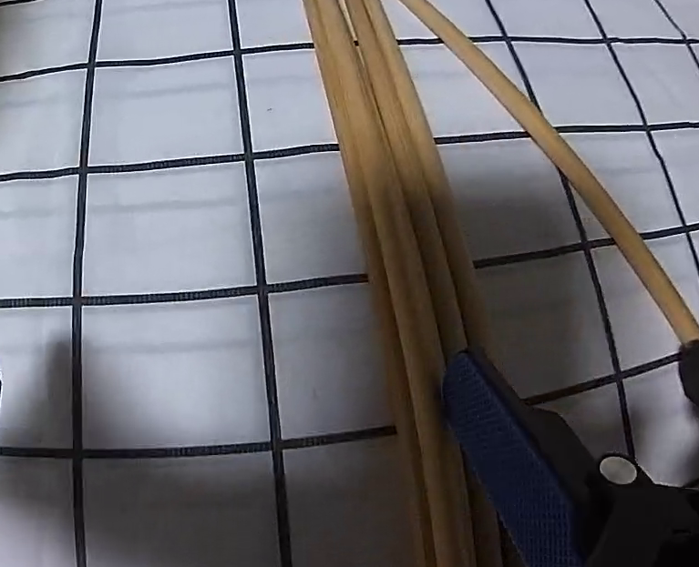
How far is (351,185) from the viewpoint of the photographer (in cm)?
14.9

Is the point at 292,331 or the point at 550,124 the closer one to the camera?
the point at 292,331

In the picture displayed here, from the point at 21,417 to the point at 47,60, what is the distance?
11.3cm

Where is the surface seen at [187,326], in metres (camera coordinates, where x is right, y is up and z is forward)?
(-0.039, -0.011, 0.132)

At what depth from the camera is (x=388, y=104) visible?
15.7 centimetres

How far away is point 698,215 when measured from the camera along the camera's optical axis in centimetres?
16.7

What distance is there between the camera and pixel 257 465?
4.88 inches

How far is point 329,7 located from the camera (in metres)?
0.168

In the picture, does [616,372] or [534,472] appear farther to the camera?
[616,372]

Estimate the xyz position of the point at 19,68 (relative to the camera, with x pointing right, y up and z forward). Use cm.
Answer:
(-10.5, 6.8, 14.8)

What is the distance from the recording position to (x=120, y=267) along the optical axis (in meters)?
0.134

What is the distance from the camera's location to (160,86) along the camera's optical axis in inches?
6.01

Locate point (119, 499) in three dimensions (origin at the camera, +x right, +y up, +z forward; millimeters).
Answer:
(-50, -52, 116)

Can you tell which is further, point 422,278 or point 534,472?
point 422,278

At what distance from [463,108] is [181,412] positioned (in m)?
0.118

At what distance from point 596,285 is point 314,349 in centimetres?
8.3

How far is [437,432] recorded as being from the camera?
0.422ft

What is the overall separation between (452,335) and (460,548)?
2.06 inches

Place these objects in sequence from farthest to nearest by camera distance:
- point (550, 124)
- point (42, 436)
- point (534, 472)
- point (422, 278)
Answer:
point (550, 124) → point (422, 278) → point (42, 436) → point (534, 472)

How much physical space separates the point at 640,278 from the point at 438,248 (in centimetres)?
6.7

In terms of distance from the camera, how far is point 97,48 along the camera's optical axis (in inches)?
6.07

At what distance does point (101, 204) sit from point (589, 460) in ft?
0.425

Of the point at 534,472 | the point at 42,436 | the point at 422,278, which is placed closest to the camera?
the point at 534,472
